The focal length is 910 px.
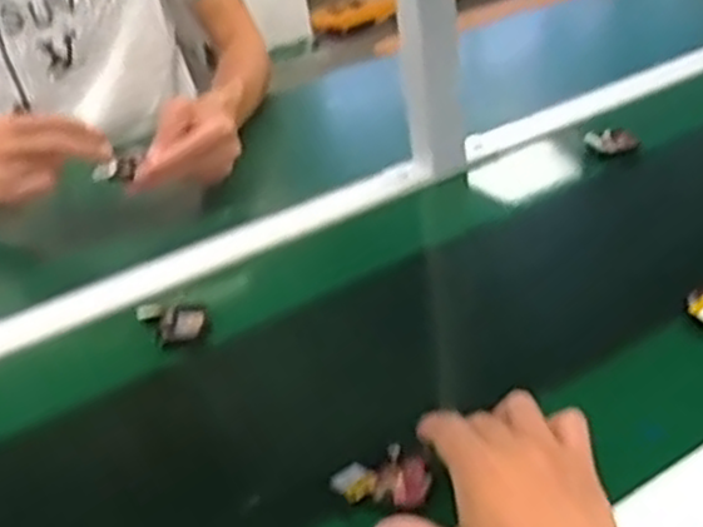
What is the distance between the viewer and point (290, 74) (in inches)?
101.44

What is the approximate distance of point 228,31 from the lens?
1.046m

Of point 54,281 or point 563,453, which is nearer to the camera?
point 563,453

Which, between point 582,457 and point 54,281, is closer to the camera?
point 582,457

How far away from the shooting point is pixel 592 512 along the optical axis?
1.460 feet

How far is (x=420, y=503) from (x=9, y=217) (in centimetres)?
67.0

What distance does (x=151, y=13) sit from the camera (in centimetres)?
102.2

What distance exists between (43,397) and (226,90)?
34.4 centimetres

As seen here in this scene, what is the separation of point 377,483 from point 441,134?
40.0 centimetres

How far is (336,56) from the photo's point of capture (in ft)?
8.647

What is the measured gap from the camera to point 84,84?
3.322 ft

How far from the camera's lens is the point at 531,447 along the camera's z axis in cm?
46.7

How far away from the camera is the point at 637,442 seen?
0.686 m

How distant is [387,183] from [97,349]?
0.964ft

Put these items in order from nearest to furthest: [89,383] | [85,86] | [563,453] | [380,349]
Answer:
1. [563,453]
2. [89,383]
3. [85,86]
4. [380,349]

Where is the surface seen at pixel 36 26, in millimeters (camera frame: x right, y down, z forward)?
(-328, -248, 963)

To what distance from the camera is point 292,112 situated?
2.012 m

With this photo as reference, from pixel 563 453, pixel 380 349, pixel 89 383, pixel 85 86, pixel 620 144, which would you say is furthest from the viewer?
pixel 380 349

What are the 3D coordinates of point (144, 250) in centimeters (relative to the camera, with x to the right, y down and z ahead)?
(-20.1, -1.3, 90.1)

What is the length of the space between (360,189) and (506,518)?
0.442m

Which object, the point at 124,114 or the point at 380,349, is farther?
the point at 380,349

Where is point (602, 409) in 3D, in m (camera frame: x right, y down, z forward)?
(0.193, 0.113, 0.696)

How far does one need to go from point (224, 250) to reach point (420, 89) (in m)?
0.229
